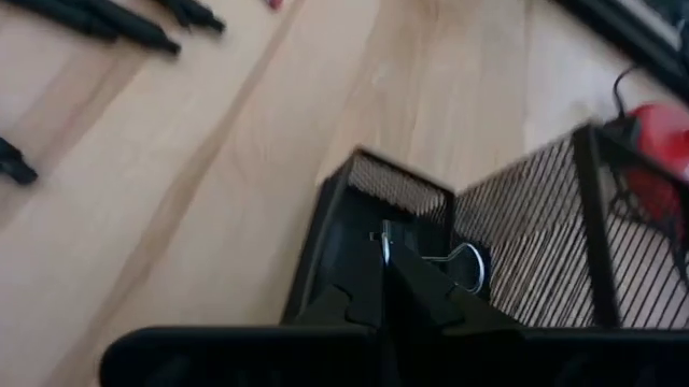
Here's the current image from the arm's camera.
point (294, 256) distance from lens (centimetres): 15.7
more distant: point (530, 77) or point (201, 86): point (530, 77)
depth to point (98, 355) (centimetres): 11.6
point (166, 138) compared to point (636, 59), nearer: point (166, 138)
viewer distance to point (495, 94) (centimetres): 27.4
